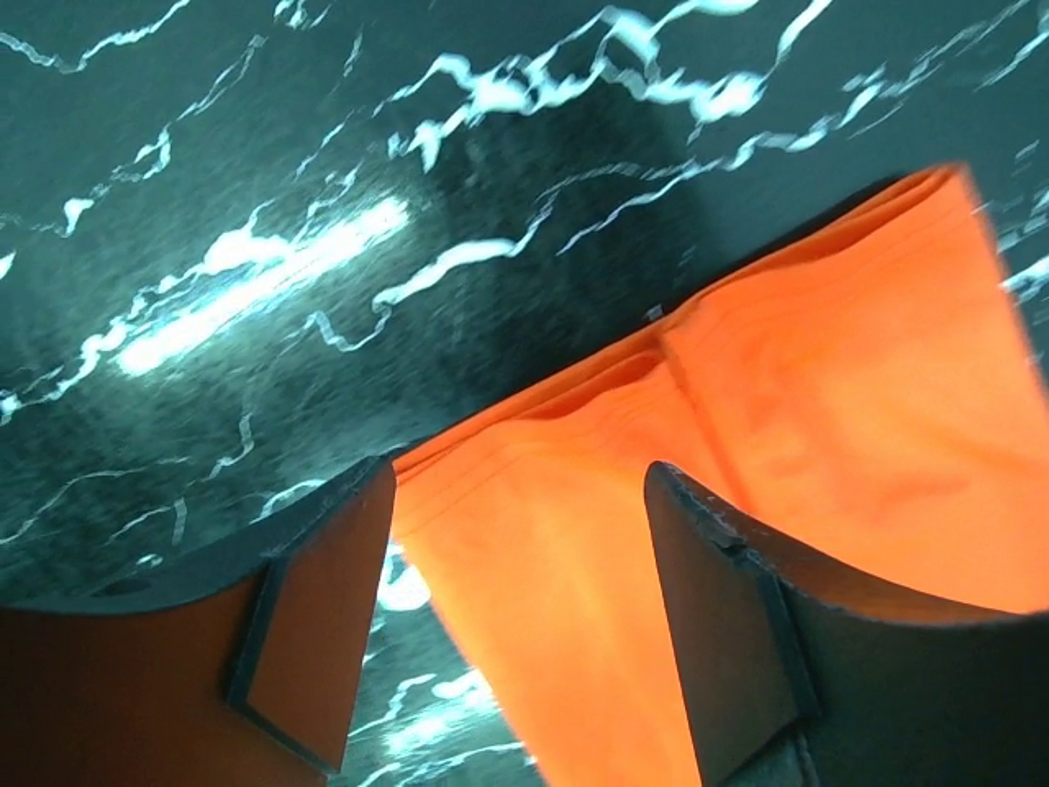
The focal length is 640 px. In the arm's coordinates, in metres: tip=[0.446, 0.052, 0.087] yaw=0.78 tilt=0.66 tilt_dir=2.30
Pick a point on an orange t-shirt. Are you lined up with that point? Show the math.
Orange t-shirt: pixel (846, 386)
Going straight down, the gripper lands at: (511, 413)
Gap right in the image ≈ 0.114 m
Gap up in the image ≈ 0.012 m
Image right, in the arm's axes = (cos(yaw), sin(yaw)) = (cos(0.78), sin(0.78)) = (0.711, 0.703)
Image up, in the arm's axes = (-sin(yaw), cos(yaw)) = (-0.703, 0.711)
Move = gap right * image right + gap up * image up = 0.114 * (0.711, 0.703) + 0.012 * (-0.703, 0.711) = (0.073, 0.089) m
Target = tip + move = (0.446, 0.052) + (0.073, 0.089) = (0.519, 0.141) m
Distance to move = sqrt(0.073^2 + 0.089^2) = 0.115 m
Lined up (within 0.02 m)? 0.115 >= 0.02, so no
